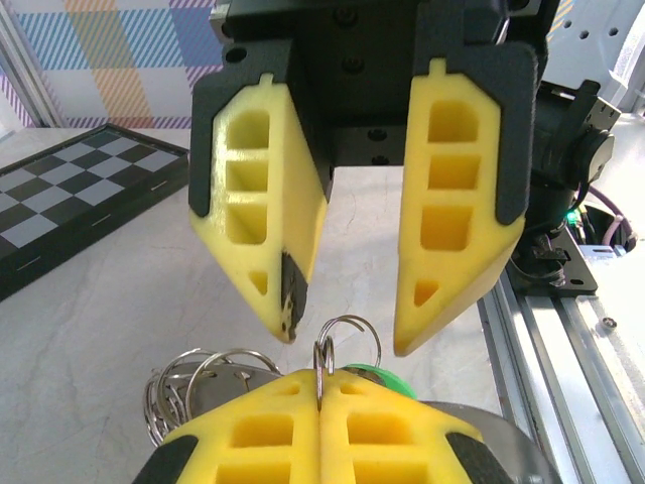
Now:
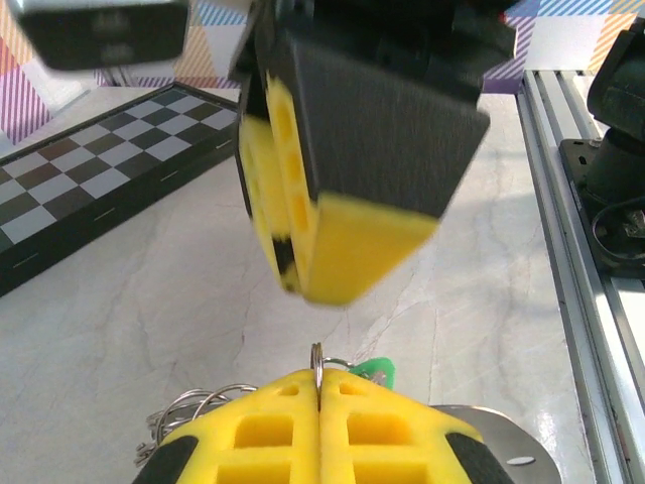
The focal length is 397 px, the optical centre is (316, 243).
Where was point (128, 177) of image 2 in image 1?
[55, 224]
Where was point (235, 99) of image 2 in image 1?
[171, 139]
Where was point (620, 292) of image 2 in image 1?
[533, 310]
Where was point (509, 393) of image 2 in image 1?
hidden
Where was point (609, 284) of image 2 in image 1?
[524, 303]
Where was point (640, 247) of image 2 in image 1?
[547, 267]
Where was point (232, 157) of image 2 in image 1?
[168, 198]
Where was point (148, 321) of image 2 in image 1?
[78, 374]
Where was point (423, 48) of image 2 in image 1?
moved
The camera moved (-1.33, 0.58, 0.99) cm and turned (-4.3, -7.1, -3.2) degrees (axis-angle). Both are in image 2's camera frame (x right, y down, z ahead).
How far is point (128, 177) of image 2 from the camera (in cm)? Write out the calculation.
Same point in image 1: (55, 224)
Lens distortion: small
Corrected for the turn = (55, 224) rotated by (4.3, 7.1, 3.2) degrees = (121, 184)
Disparity in x = 121 − 128 = -7 px, too small to triangulate
Depth ≈ 41.5 cm
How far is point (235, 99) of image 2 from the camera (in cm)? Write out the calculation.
Same point in image 1: (171, 139)
Lens distortion: small
Corrected for the turn = (171, 139) rotated by (4.3, 7.1, 3.2) degrees = (229, 104)
Disparity in x = 229 − 235 = -6 px, too small to triangulate
Depth ≈ 62.0 cm
